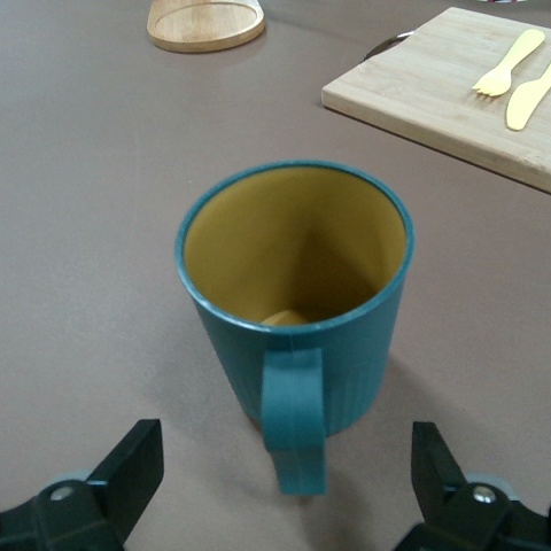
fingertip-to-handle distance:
4.4 centimeters
